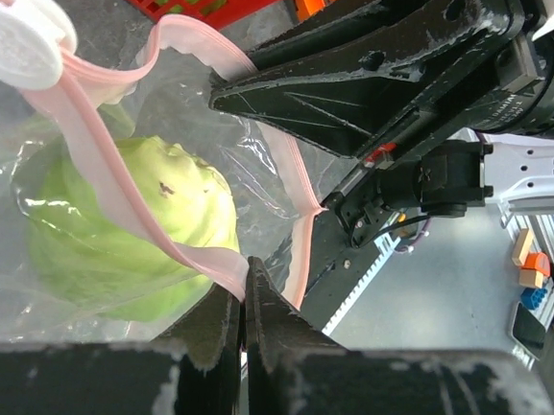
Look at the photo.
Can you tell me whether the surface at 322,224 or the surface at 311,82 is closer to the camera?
the surface at 311,82
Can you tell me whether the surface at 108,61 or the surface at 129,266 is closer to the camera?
the surface at 129,266
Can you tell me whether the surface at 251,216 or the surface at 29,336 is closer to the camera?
the surface at 29,336
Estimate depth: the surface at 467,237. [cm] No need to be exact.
73 centimeters
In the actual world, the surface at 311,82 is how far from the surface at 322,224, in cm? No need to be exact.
34 centimeters
